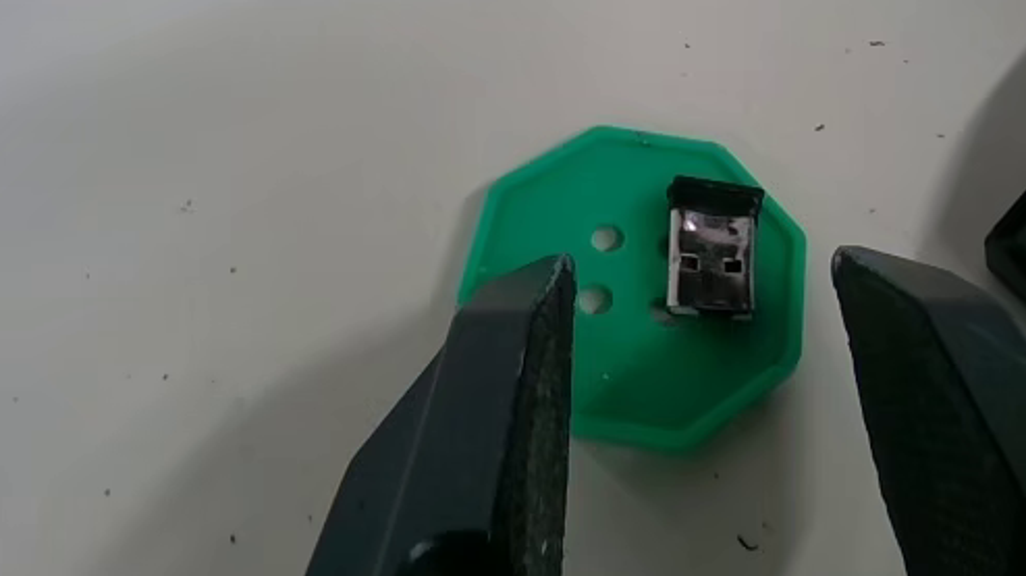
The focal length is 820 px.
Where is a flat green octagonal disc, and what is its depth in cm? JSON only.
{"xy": [642, 304], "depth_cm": 11.3}
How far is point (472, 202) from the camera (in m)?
0.122
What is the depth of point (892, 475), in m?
0.085
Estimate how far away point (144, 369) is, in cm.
10.7
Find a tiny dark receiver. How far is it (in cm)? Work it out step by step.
Pixel: (713, 250)
Edge pixels: (668, 245), (755, 251)
Apparent size = √((755 − 668)² + (251 − 245)²) = 87 px
True size ≈ 1.2 cm
Depth = focal length × true size ÷ apparent size = 820 × 1.2 ÷ 87 = 11.3 cm
